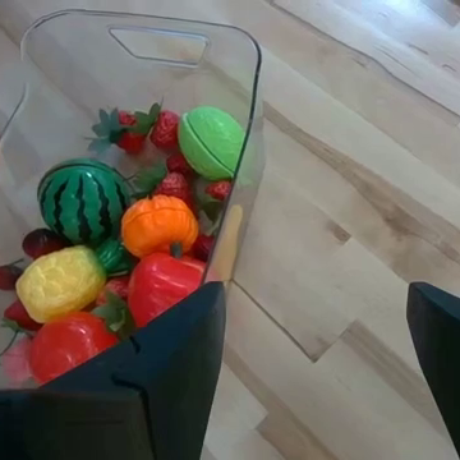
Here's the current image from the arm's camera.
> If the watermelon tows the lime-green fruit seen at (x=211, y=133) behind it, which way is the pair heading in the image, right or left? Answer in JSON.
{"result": "left"}
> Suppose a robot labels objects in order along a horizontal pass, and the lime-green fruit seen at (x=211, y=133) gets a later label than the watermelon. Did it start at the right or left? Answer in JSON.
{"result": "left"}
